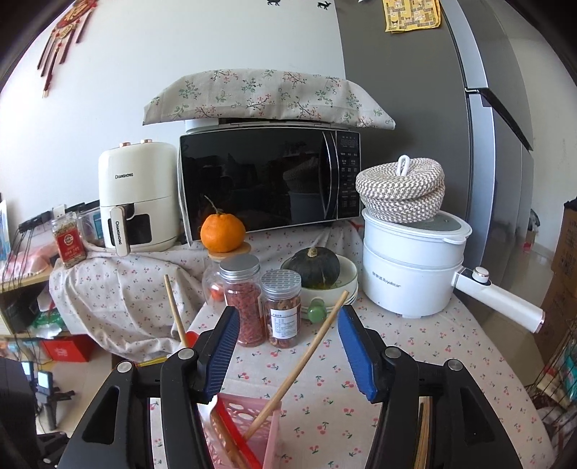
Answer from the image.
distance from camera to the surface at (254, 408)	6.4 inches.
lens-to-surface at (128, 299) distance	17.4 inches.
the surface at (250, 279) z-depth	11.8 inches.
